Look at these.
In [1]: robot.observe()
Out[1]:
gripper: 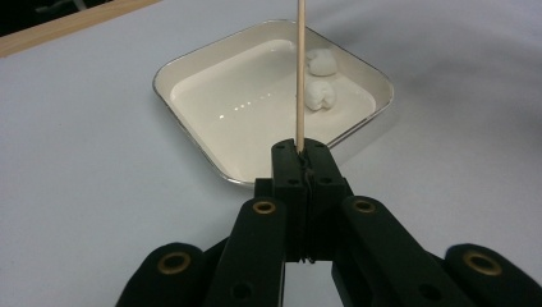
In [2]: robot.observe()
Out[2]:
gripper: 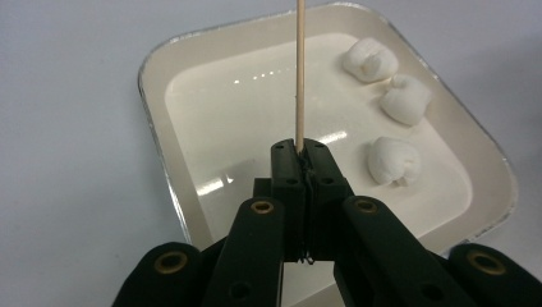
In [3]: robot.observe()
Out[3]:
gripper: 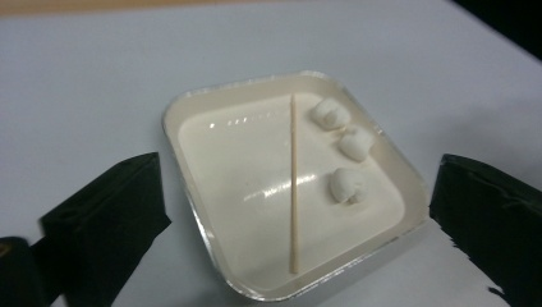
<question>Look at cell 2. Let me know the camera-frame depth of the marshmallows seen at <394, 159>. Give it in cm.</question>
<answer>12.7</answer>
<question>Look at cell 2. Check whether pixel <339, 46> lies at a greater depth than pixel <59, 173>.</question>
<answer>yes</answer>
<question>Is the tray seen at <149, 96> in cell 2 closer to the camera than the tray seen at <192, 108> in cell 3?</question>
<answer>yes</answer>
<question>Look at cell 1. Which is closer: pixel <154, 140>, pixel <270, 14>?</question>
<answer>pixel <154, 140></answer>
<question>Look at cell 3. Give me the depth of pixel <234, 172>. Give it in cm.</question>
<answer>19.0</answer>
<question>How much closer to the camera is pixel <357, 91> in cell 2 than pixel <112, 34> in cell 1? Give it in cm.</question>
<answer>13.9</answer>
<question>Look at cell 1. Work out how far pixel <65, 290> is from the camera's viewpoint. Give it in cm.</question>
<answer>15.1</answer>
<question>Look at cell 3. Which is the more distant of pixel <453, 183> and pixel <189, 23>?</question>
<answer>pixel <189, 23></answer>
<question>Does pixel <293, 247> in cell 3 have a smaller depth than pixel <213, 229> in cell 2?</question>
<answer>no</answer>
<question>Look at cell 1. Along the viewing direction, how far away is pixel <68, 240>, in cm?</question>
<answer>16.7</answer>
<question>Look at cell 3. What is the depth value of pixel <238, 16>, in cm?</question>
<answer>31.3</answer>
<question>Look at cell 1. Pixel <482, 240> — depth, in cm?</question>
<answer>15.8</answer>
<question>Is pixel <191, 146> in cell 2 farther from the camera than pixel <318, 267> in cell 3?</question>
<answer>no</answer>
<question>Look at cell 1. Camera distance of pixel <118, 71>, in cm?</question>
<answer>26.5</answer>
